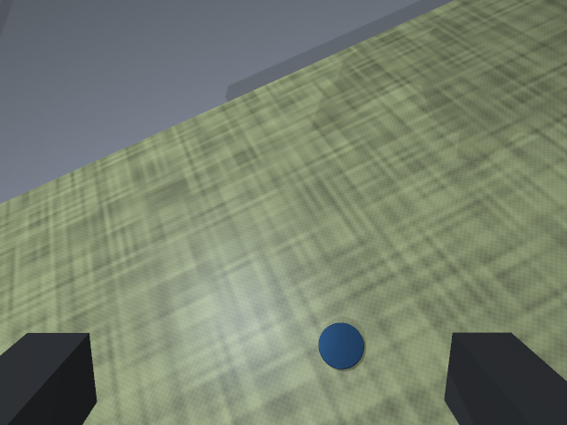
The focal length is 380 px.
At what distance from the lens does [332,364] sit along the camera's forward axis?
6.64 inches

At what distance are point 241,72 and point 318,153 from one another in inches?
61.57

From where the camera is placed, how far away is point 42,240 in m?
0.253

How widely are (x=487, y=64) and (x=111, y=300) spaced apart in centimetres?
28.8

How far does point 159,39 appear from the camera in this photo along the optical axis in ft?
6.639

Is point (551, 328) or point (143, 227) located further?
point (143, 227)

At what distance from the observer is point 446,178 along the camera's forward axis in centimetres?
21.6

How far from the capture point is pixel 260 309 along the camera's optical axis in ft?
0.633

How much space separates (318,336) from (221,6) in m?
2.287

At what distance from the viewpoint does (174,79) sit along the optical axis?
1763mm

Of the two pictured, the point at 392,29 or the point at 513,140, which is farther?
the point at 392,29

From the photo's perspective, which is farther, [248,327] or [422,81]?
[422,81]

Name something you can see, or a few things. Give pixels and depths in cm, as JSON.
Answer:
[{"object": "coin", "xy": [341, 345], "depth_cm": 17.3}]

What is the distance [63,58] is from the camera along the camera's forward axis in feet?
6.963

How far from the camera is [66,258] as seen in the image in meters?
0.240

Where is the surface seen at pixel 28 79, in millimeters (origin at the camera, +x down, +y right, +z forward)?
(-724, -1383, 2064)

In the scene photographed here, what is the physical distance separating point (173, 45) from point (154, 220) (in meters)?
1.975

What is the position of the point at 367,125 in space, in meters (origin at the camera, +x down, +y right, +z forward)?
(-0.058, 0.056, 0.254)
